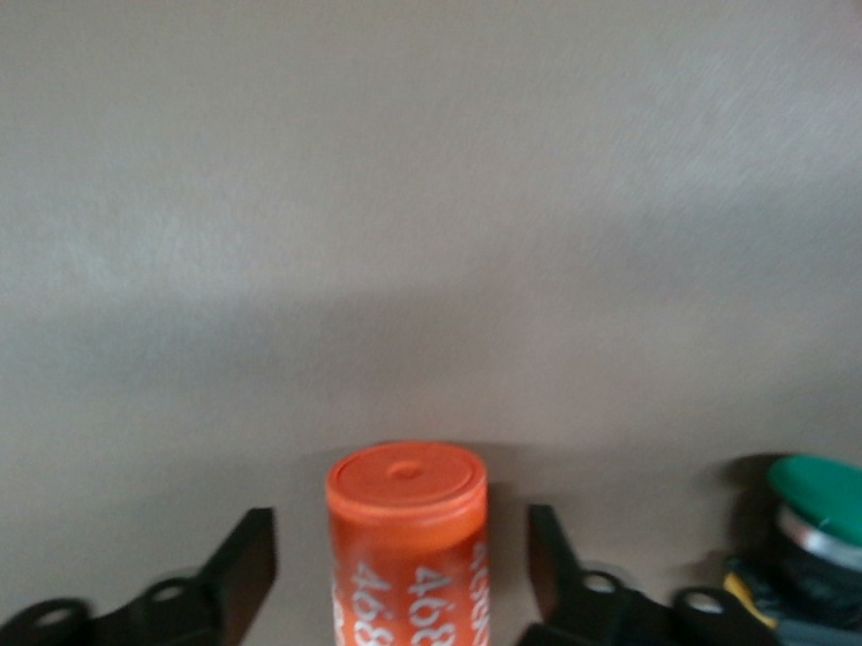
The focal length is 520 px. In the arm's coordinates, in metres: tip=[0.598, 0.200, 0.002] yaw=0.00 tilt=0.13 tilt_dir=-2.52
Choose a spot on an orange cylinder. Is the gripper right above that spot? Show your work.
Orange cylinder: pixel (408, 501)
Spot straight below the gripper: (402, 526)
Error right in the image ≈ 0.007 m
Error up in the image ≈ 0.023 m
Image right, in the arm's axes = (cos(yaw), sin(yaw)) = (cos(0.00), sin(0.00)) = (1.000, 0.000)
Image up, in the arm's axes = (-sin(yaw), cos(yaw)) = (0.000, 1.000)
Move = error right × image right + error up × image up = 0.007 × (1.000, 0.000) + 0.023 × (0.000, 1.000) = (0.007, 0.023) m
Goal = tip + move = (0.598, 0.200) + (0.007, 0.023) = (0.605, 0.223) m
Distance to move = √(0.007² + 0.023²) = 0.024 m
Lined up (within 0.02 m)? 0.024 ≥ 0.02, so no
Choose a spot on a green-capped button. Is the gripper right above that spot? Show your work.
Green-capped button: pixel (818, 487)
Spot straight below the gripper: (402, 526)
Error right in the image ≈ 0.121 m
Error up in the image ≈ 0.017 m
Image right, in the arm's axes = (cos(yaw), sin(yaw)) = (cos(0.00), sin(0.00)) = (1.000, 0.000)
Image up, in the arm's axes = (-sin(yaw), cos(yaw)) = (0.000, 1.000)
Move = error right × image right + error up × image up = 0.121 × (1.000, 0.000) + 0.017 × (0.000, 1.000) = (0.121, 0.017) m
Goal = tip + move = (0.598, 0.200) + (0.121, 0.017) = (0.719, 0.217) m
Distance to move = √(0.121² + 0.017²) = 0.122 m
Lined up (within 0.02 m)? 0.122 ≥ 0.02, so no
